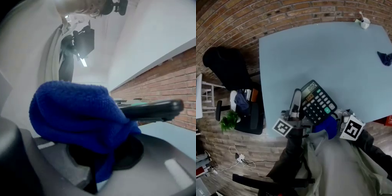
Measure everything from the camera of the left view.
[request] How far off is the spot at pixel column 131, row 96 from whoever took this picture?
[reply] The depth is 118.6 centimeters.
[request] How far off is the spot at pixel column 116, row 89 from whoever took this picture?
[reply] The depth is 255.2 centimeters.
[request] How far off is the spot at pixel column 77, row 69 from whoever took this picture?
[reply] The depth is 385.0 centimeters.
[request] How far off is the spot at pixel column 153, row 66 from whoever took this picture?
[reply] The depth is 46.8 centimeters.
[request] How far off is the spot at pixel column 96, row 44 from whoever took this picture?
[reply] The depth is 182.7 centimeters.
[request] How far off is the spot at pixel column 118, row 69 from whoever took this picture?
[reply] The depth is 163.6 centimeters.
